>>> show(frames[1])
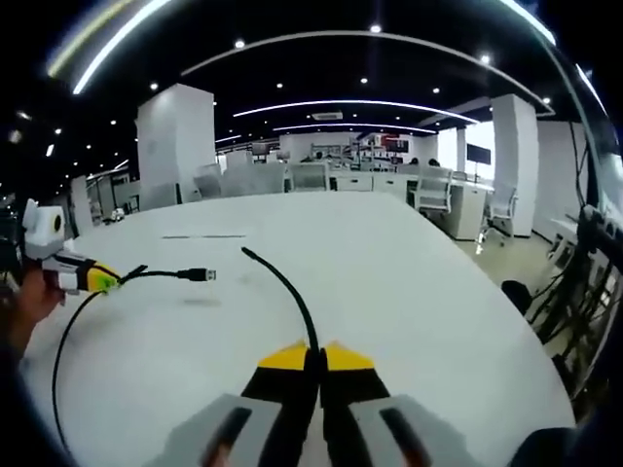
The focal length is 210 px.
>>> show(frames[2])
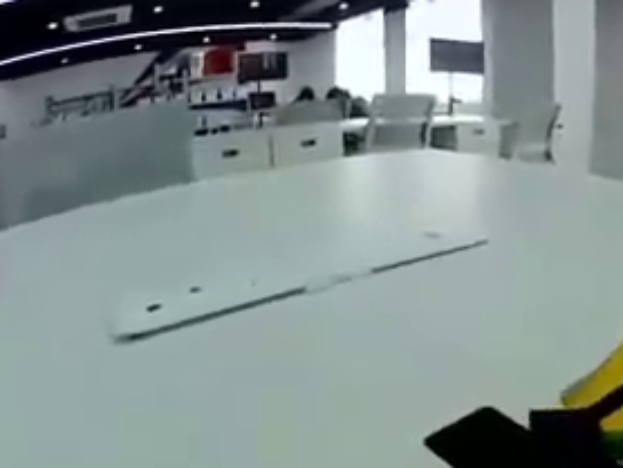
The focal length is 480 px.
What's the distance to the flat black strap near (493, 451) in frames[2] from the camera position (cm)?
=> 14.7 centimeters
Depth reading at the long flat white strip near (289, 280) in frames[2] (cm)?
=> 33.0 centimeters
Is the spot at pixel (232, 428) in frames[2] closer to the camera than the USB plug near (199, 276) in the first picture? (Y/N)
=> Y
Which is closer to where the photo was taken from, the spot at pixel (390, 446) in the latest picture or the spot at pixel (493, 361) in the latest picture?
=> the spot at pixel (390, 446) in the latest picture
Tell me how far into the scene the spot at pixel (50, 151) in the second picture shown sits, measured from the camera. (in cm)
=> 84.9 centimeters
